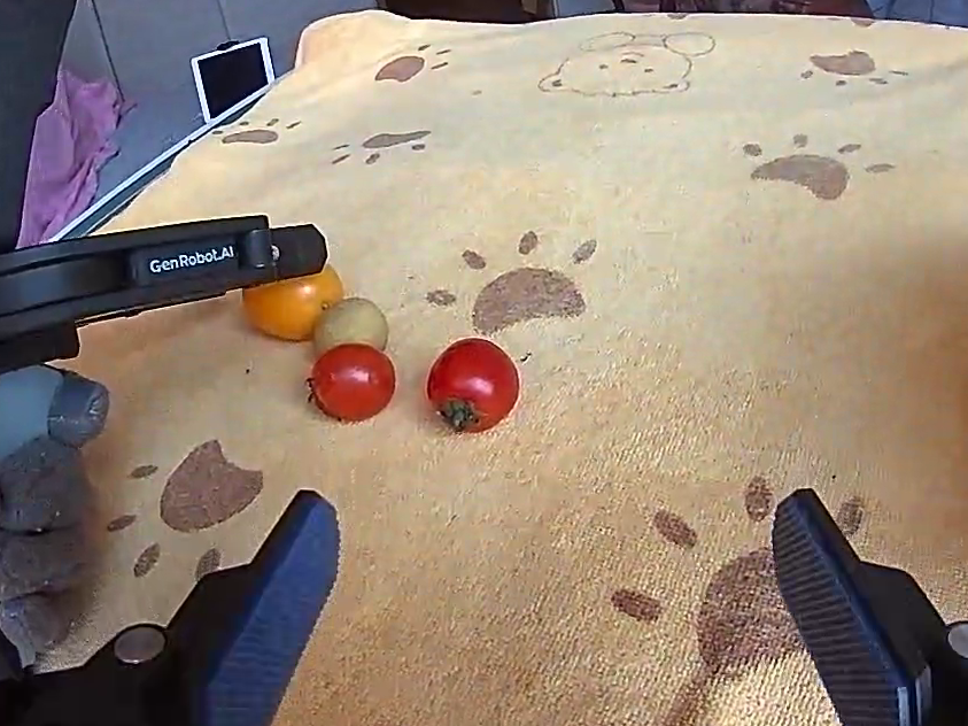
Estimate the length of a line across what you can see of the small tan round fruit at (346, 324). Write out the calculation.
True span ≈ 2.7 cm
Endpoints: (314, 326), (386, 322)
Span in pixels = √((386 − 314)² + (326 − 322)²) = 72 px
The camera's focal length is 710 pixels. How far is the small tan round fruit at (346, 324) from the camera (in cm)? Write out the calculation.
Distance = focal length × true span ÷ span in pixels = 710 × 2.7 ÷ 72 = 26.6 cm
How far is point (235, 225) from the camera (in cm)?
18.2
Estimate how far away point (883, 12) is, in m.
1.25
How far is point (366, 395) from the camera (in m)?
0.23
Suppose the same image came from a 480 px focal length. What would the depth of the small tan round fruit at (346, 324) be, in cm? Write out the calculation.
Distance = focal length × true span ÷ span in pixels = 480 × 2.7 ÷ 72 = 18.0 cm
